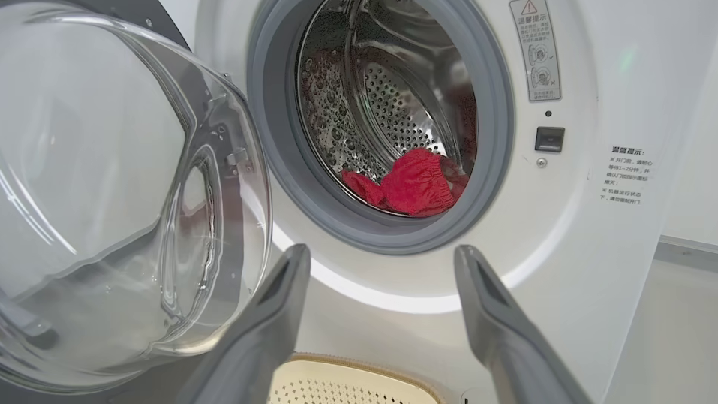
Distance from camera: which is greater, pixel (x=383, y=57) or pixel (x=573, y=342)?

Pixel (x=383, y=57).

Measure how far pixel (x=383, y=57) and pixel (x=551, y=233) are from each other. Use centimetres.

Approximately 51.9 centimeters.

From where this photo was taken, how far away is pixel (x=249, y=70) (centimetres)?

Approximately 44.2 centimeters.

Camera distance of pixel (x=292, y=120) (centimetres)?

Approximately 51.3 centimeters.

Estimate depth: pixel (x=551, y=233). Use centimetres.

Approximately 32.8 centimeters.

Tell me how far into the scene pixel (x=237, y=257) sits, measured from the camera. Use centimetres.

Approximately 31.7 centimeters.

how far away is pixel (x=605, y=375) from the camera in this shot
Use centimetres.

Approximately 35.1 centimeters.

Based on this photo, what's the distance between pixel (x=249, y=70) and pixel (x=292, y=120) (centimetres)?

Approximately 9.2 centimeters.

